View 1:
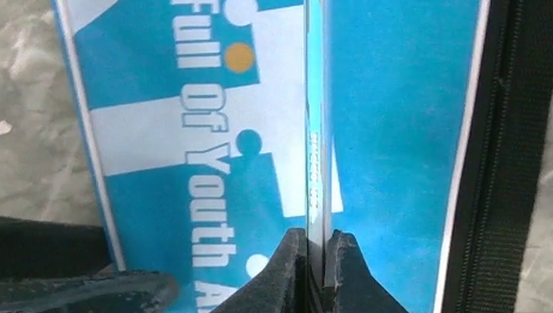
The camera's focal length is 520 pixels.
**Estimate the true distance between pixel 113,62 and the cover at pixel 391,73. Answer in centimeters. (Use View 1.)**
11.6 cm

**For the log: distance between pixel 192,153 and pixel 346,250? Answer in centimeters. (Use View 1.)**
11.9 cm

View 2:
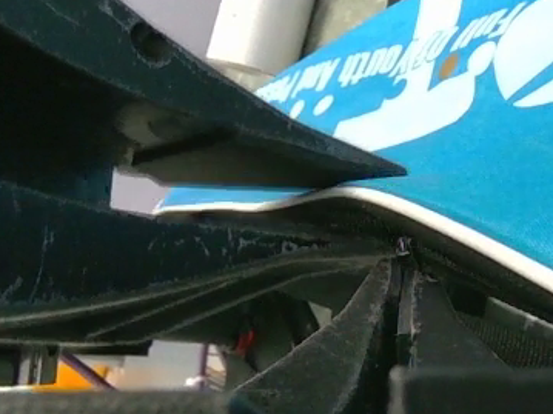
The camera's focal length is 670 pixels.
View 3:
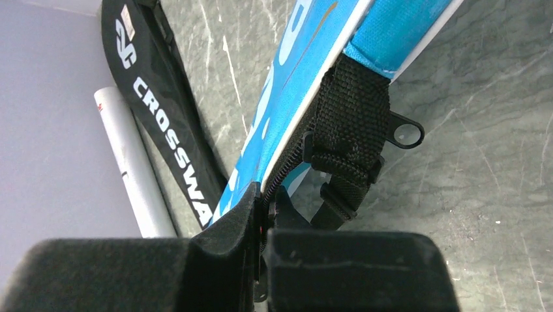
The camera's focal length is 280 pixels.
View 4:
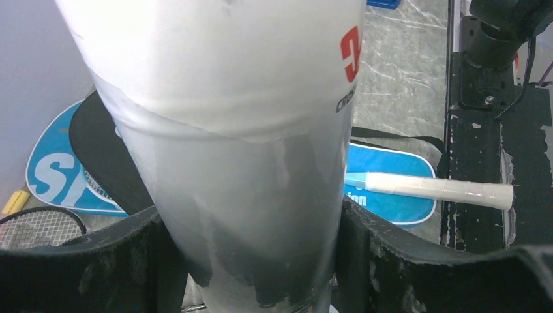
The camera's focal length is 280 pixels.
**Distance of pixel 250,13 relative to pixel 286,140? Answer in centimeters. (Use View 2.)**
35.4 cm

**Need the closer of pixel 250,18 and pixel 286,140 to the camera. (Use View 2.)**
pixel 286,140

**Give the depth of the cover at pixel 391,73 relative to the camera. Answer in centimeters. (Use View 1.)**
19.9 cm

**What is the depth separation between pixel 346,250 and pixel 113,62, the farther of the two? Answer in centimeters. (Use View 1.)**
11.0 cm

